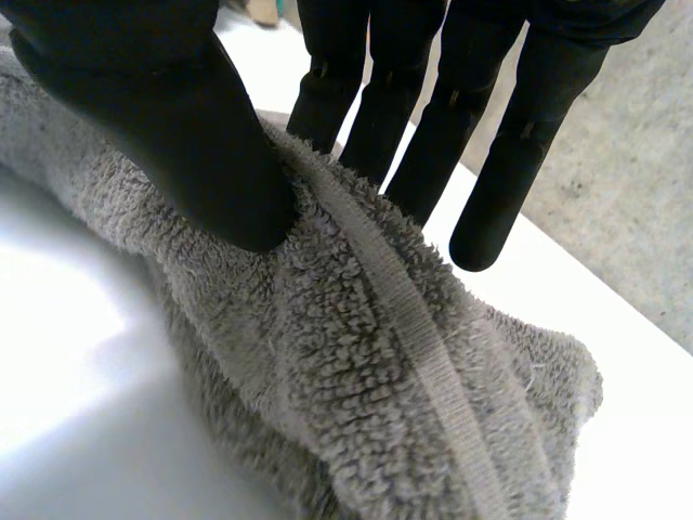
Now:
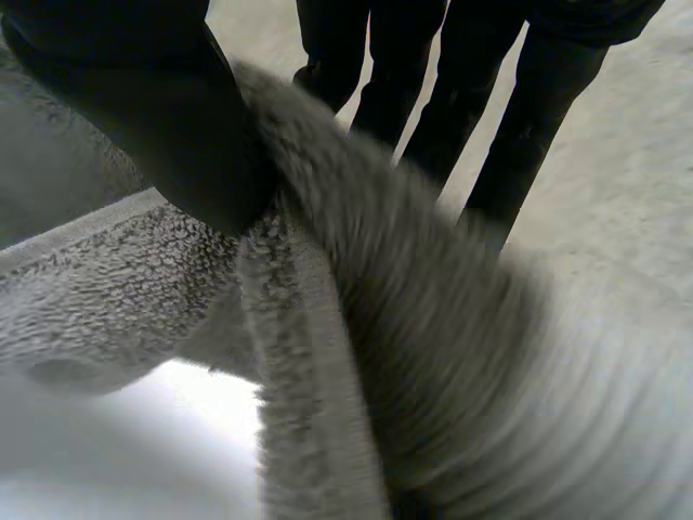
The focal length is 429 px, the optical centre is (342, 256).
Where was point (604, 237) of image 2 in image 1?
out of view
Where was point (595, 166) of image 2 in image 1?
out of view
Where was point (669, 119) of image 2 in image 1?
out of view
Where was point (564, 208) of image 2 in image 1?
out of view
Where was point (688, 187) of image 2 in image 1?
out of view
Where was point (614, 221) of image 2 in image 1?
out of view
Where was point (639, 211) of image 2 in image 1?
out of view
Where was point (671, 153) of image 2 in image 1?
out of view
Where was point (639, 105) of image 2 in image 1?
out of view
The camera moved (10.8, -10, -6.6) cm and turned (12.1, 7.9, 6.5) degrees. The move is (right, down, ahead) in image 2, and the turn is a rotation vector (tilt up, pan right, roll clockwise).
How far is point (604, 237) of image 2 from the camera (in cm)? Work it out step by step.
In image 1: out of view, so can't triangulate
Depth by eye ≈ 56.8 cm
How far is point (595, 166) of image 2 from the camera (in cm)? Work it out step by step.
In image 1: out of view, so can't triangulate
Depth by eye ≈ 56.6 cm
